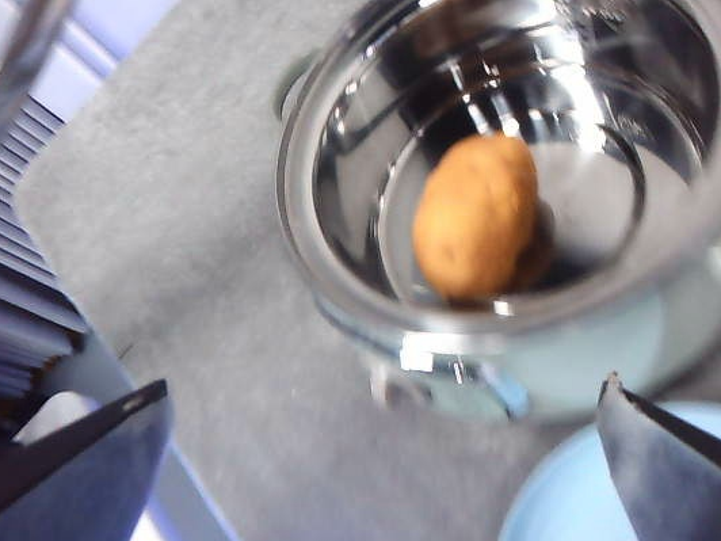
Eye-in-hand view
Q1. Compute the distance between the fingertips and the potato seen at (476, 217). Measure in m.
A1. The gap is 0.193 m.

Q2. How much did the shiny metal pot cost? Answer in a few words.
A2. Can't tell from the photo.

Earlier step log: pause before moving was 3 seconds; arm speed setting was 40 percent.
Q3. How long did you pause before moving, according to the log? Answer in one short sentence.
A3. The pause before moving was 3 seconds.

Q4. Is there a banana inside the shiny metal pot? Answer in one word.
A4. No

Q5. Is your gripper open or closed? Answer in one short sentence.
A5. Your gripper is open.

